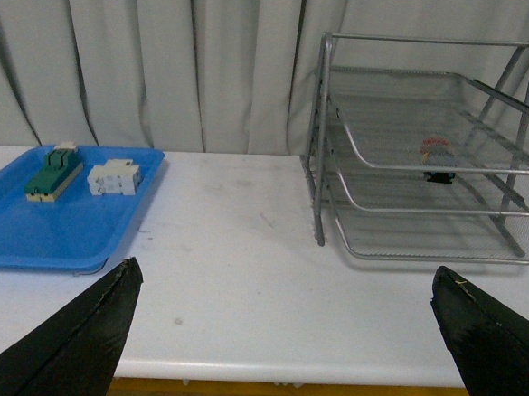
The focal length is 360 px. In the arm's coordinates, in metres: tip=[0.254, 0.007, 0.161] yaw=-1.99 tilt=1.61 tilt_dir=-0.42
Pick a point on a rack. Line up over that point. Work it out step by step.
Rack: pixel (321, 146)
Going straight down, the gripper lands: below the image
Error right in the image: about 0.100 m
Error up in the image: about 0.395 m
Image right, in the arm's axes = (cos(yaw), sin(yaw)) = (cos(-1.99), sin(-1.99)) = (-0.407, -0.913)
Image up, in the arm's axes = (-sin(yaw), cos(yaw)) = (0.913, -0.407)
Move = error right * image right + error up * image up = 0.100 * (-0.407, -0.913) + 0.395 * (0.913, -0.407) = (0.320, -0.252) m
Goal = tip + move = (0.254, 0.007) + (0.320, -0.252) = (0.574, -0.245) m
Length of the move = sqrt(0.320^2 + (-0.252)^2) = 0.407 m
Already lined up (within 0.02 m)? 0.407 >= 0.02, so no
